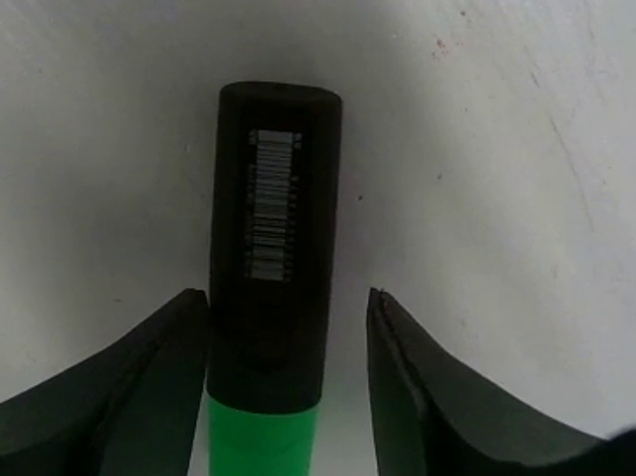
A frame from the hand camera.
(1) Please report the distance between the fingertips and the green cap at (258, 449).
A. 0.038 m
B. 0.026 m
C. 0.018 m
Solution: A.
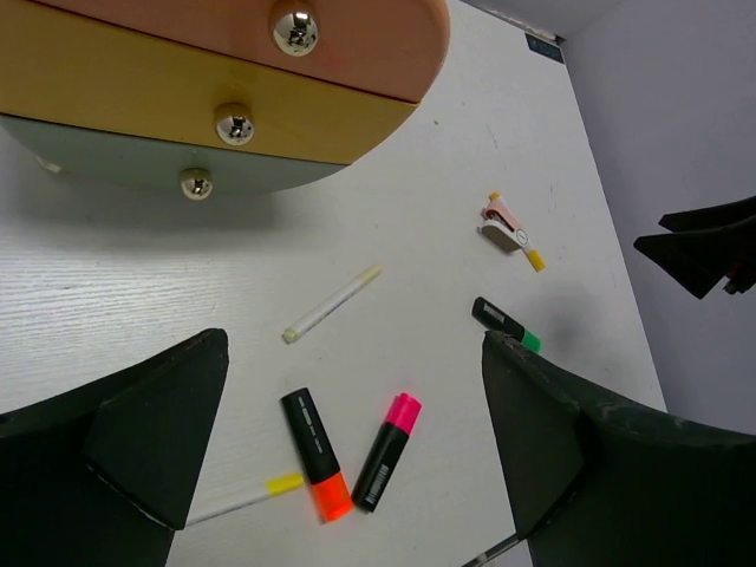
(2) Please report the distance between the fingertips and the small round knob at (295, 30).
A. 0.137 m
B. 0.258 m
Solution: A.
